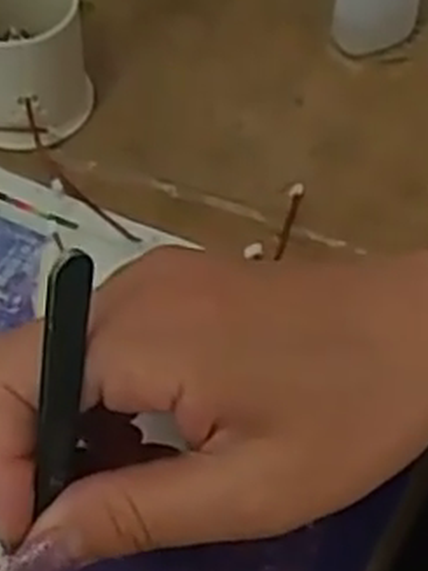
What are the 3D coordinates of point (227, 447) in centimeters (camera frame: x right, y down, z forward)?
(0.3, 3.6, 21.9)

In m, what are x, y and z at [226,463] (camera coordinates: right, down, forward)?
(0.003, 0.039, 0.216)

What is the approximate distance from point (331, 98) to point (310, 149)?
0.032 metres

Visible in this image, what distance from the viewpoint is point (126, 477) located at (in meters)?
0.220

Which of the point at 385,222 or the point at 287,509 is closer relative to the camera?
the point at 287,509

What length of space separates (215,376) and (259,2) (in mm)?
294

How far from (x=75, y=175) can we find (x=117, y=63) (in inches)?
2.60

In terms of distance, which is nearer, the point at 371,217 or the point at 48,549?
the point at 48,549

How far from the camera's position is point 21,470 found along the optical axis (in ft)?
0.703

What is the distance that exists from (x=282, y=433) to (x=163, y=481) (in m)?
0.029

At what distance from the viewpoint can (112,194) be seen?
0.395 metres

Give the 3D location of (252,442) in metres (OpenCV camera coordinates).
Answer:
(0.008, 0.034, 0.215)

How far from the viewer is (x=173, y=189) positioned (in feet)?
1.300

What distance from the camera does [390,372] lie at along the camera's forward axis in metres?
0.223

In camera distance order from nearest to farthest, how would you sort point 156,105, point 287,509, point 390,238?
point 287,509
point 390,238
point 156,105

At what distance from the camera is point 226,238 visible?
382 mm

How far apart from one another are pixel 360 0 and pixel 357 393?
0.816 ft

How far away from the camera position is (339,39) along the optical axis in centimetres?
43.7

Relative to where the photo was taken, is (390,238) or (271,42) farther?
(271,42)

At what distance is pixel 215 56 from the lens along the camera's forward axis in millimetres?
436

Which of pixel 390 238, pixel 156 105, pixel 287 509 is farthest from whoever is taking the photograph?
pixel 156 105

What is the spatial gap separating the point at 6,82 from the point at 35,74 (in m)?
0.012

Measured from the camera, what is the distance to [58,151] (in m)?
0.409
